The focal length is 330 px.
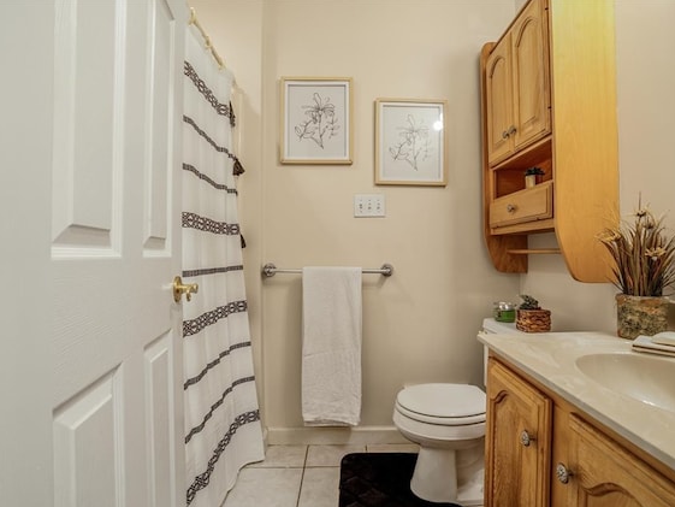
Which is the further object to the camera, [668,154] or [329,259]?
[329,259]

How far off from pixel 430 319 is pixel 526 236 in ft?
2.15

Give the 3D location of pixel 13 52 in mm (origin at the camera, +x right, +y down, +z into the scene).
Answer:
(-318, -198, 346)

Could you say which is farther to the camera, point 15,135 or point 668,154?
point 668,154

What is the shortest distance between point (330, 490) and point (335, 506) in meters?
0.08

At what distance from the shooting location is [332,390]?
5.42 ft

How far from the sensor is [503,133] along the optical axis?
1.44 metres

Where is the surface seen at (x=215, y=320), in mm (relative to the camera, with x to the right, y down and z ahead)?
(-472, 264, 1333)

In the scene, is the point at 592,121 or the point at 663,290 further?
the point at 592,121

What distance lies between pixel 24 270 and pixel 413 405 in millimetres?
1260

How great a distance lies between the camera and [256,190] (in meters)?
1.68

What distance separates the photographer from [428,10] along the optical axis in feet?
5.75

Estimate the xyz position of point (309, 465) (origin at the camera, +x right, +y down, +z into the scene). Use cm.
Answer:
(-12, 99, 156)

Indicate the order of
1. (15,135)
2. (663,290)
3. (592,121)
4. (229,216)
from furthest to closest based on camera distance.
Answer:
(229,216) > (592,121) > (663,290) > (15,135)

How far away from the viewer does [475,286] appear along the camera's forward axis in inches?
68.5

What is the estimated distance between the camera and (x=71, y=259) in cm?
45

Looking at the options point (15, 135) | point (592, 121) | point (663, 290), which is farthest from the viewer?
point (592, 121)

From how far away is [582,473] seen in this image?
556 mm

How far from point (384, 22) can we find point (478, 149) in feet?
2.74

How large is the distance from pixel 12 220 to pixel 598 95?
151cm

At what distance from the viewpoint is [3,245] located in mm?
338

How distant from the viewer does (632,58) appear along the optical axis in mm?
1066

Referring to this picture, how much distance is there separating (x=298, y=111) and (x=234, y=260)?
0.85 meters
